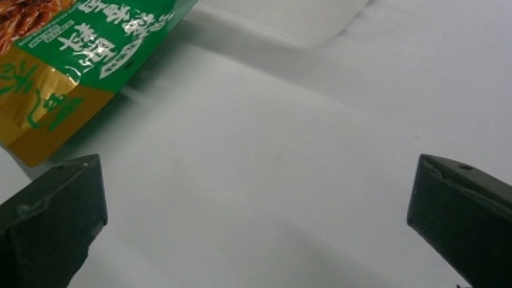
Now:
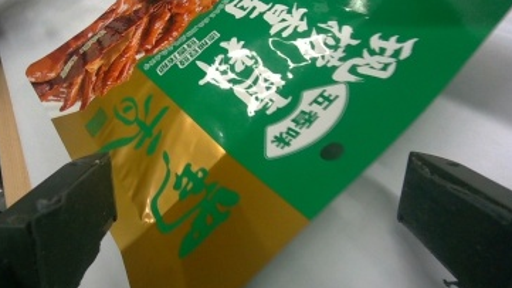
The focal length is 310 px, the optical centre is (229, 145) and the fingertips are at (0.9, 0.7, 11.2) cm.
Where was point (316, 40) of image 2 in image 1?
[134, 23]
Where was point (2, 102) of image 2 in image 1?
out of view
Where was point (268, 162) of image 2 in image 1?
[101, 80]
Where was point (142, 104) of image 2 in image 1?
[18, 66]
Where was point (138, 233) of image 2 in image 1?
[19, 134]
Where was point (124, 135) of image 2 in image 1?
[4, 86]
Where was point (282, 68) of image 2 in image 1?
[114, 38]
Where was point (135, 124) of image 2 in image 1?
[13, 78]
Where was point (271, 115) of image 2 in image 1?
[105, 61]
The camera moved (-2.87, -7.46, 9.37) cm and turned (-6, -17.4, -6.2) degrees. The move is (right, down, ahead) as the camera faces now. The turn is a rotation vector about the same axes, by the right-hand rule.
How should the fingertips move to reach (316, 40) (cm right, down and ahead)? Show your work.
In image 1: (134, 23)
Lens distortion: small
Corrected for the turn = (134, 23) rotated by (6, 17.4, 6.2) degrees = (244, -15)
Disparity in x = 244 - 316 = -72 px
Pixels from centre = 244 - 229 = 15 px
Depth = (focal length * move right - pixels from centre * move ahead) / disparity = (310 * (-2.87) - 15 * 9.37) / (-72) = (-889.7 - 140.55) / (-72) = -1030.25 / (-72) = 14.3 cm
Right of the camera = (x - centre x) * depth / focal length = (316 - 229) * 14.3 / 310 = 4.0 cm
Down from the camera = (y - centre y) * depth / focal length = (40 - 145) * 14.3 / 310 = -4.8 cm
Offset = (right, down, depth) - fingertips = (4.0, -4.8, 14.3) - (0.9, 0.7, 11.2) = (3.1, -5.5, 3.1) cm
Between the fingers? no
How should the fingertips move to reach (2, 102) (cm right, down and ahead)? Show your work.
In image 1: out of view, so can't triangulate
Depth ~ 25.7 cm
Right of the camera ~ -19.1 cm
Down from the camera ~ -3.6 cm
Offset = (right, down, depth) - fingertips = (-19.1, -3.6, 25.7) - (0.9, 0.7, 11.2) = (-20.0, -4.3, 14.5) cm
Between the fingers? no
